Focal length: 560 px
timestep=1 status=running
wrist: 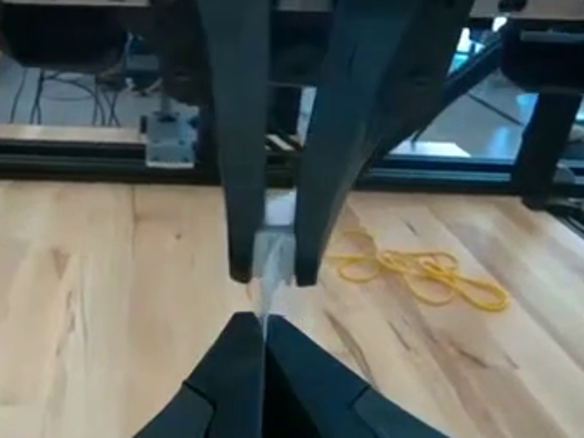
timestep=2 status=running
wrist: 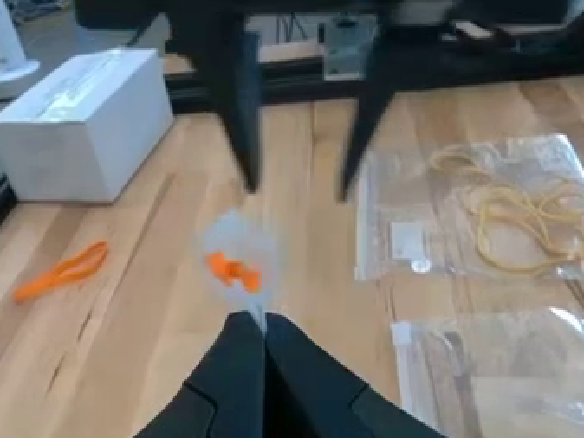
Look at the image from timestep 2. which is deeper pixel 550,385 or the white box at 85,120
the white box at 85,120
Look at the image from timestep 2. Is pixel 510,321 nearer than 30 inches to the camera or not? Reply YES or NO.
YES
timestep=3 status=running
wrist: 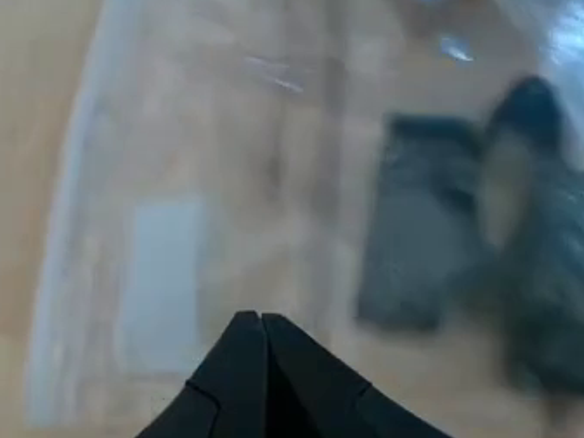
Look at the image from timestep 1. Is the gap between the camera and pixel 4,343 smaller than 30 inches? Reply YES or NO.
YES
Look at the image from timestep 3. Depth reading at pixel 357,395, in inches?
The depth is 2.9 inches.
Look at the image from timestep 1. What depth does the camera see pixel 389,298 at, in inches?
Approximately 17.8 inches.
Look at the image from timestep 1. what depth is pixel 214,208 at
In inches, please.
Approximately 21.8 inches.
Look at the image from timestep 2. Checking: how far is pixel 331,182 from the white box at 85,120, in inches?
It comes to 8.0 inches.
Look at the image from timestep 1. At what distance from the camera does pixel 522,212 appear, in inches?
Maybe 25.7 inches.
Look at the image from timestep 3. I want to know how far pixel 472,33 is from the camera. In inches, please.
7.4 inches, roughly.
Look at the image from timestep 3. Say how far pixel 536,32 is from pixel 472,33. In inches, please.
Best guess: 0.7 inches.
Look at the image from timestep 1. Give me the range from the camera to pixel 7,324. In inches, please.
I'd say 13.9 inches.
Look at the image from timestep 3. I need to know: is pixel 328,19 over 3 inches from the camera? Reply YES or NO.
YES
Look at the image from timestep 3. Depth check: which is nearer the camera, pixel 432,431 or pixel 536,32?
Pixel 432,431 is nearer the lens.
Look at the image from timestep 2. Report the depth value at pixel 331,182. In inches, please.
It's 18.2 inches away.
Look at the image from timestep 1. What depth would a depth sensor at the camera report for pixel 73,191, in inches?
Estimated at 21.5 inches.
